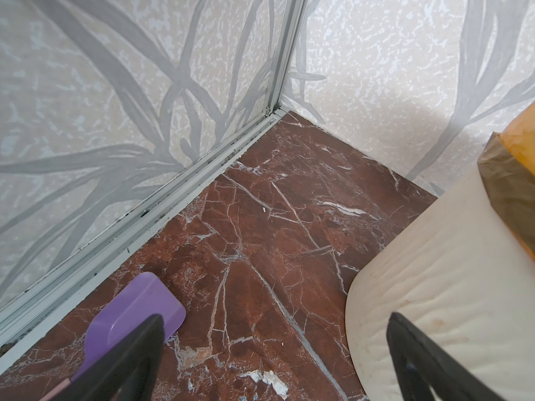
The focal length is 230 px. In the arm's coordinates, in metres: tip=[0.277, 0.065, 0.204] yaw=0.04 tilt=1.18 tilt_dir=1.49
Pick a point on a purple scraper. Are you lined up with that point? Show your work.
Purple scraper: pixel (136, 306)
Going straight down, the gripper lands at: (224, 370)
Gap right in the image ≈ -0.100 m
Gap up in the image ≈ 0.047 m
Image right, in the arm's axes = (cos(yaw), sin(yaw)) = (cos(0.04), sin(0.04)) = (0.999, 0.040)
Image up, in the arm's axes = (-sin(yaw), cos(yaw)) = (-0.040, 0.999)
Move = gap right × image right + gap up × image up = -0.100 × (0.999, 0.040) + 0.047 × (-0.040, 0.999) = (-0.102, 0.043) m
Goal = tip + move = (0.277, 0.065) + (-0.102, 0.043) = (0.175, 0.108) m
Distance to move = √((-0.102)² + 0.043²) = 0.111 m
Lined up (within 0.02 m)? 0.111 ≥ 0.02, so no
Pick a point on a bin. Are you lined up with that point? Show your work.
Bin: pixel (441, 278)
Going straight down, the gripper lands at: (224, 370)
Gap right in the image ≈ 0.140 m
Gap up in the image ≈ 0.043 m
Image right, in the arm's axes = (cos(yaw), sin(yaw)) = (cos(0.04), sin(0.04)) = (0.999, 0.040)
Image up, in the arm's axes = (-sin(yaw), cos(yaw)) = (-0.040, 0.999)
Move = gap right × image right + gap up × image up = 0.140 × (0.999, 0.040) + 0.043 × (-0.040, 0.999) = (0.138, 0.049) m
Goal = tip + move = (0.277, 0.065) + (0.138, 0.049) = (0.415, 0.114) m
Distance to move = √(0.138² + 0.049²) = 0.146 m
Lined up (within 0.02 m)? 0.146 ≥ 0.02, so no
